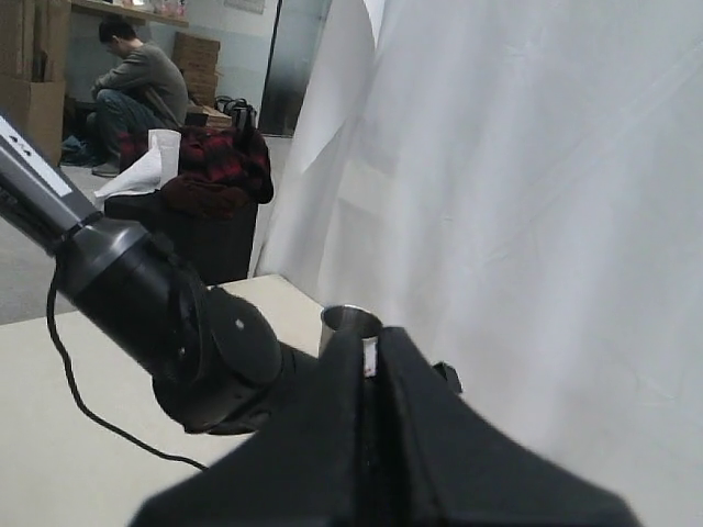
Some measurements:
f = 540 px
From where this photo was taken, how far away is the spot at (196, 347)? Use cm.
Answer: 32.1 cm
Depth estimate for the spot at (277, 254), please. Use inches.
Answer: 42.6 in
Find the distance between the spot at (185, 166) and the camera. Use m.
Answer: 1.133 m
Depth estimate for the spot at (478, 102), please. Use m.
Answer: 0.765 m
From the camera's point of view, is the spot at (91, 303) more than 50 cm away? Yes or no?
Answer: No
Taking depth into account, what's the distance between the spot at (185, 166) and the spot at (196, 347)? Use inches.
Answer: 34.6 in
